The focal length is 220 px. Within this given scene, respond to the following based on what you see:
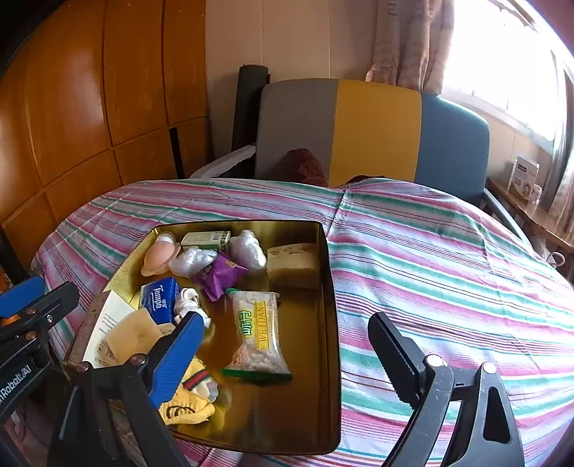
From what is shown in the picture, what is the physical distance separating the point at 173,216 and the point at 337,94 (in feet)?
2.74

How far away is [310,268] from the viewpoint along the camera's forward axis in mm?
249

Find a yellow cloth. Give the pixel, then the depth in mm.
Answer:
[186,406], 128 mm

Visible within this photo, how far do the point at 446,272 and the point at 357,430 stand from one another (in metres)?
0.29

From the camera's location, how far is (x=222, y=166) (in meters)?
0.81

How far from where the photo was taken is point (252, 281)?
0.934 ft

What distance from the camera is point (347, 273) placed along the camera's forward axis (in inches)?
11.77

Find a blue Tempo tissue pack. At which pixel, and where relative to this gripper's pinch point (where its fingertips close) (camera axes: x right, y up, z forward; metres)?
[158, 300], offset (-0.150, -0.021, 0.094)

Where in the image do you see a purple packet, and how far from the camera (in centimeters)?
(220, 274), 24.9 centimeters

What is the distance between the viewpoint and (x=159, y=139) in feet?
3.06

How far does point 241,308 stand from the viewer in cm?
21.5

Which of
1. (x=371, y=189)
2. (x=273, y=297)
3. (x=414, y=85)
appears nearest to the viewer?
(x=273, y=297)

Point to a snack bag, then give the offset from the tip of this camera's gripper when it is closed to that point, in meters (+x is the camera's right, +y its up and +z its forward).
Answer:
(257,332), offset (-0.027, -0.038, 0.062)

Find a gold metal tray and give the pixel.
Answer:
(328,287)

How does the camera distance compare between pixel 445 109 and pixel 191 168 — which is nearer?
pixel 445 109

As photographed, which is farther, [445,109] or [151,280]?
[445,109]

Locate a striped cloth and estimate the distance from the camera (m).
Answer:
(448, 273), 0.296 m

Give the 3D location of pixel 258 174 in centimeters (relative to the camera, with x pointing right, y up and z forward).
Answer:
(-13.8, 38.9, 105.8)

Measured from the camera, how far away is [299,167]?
86.7 cm

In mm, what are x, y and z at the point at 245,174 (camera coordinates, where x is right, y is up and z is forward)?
(-204, 395, 1075)

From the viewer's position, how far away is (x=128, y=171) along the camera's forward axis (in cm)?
82.0

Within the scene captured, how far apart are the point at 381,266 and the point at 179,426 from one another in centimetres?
32.8

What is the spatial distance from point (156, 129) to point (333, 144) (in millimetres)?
906
